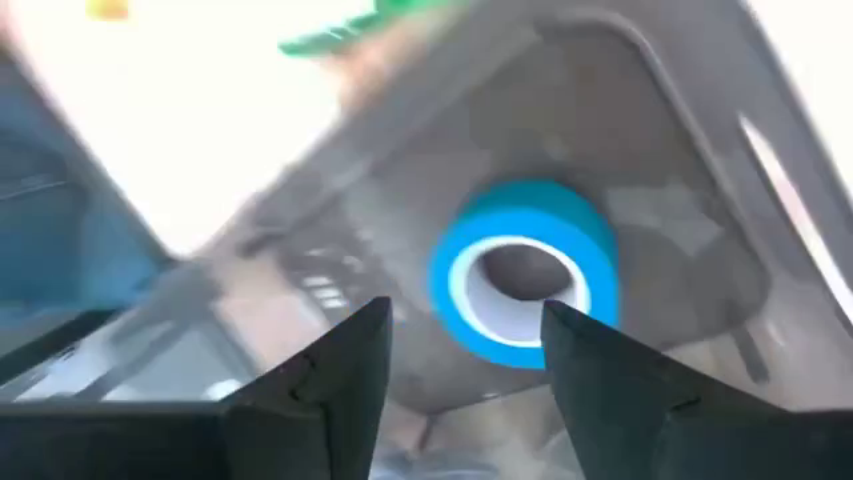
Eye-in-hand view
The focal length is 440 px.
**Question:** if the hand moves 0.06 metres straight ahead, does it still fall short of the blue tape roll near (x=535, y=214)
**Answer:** no

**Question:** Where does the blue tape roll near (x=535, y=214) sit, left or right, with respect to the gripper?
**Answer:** right

